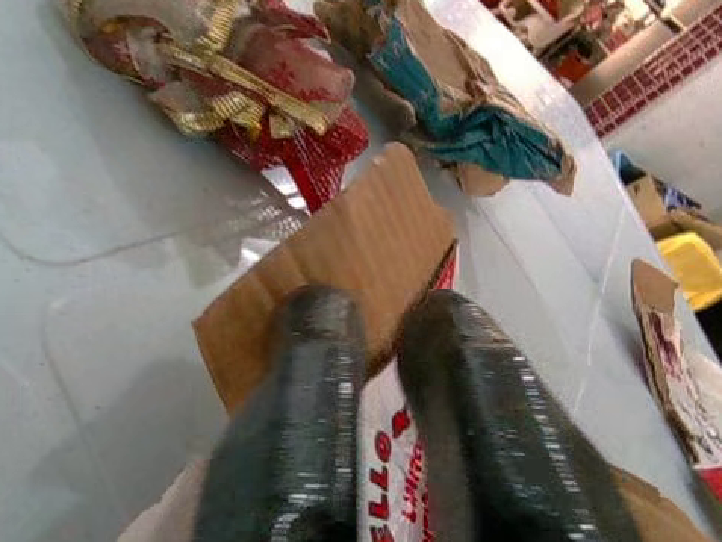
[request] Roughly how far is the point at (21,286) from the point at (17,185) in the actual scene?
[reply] 22mm
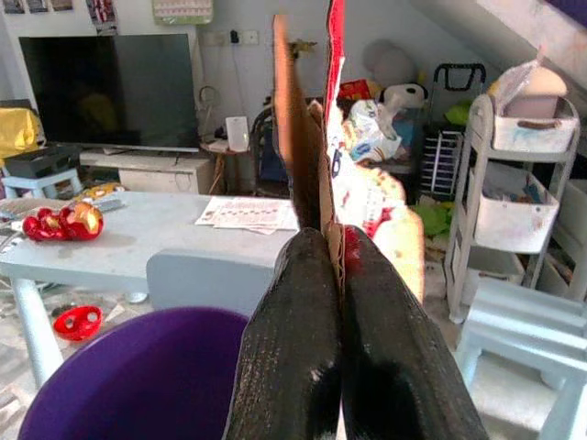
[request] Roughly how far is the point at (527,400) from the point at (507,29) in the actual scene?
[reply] 1087mm
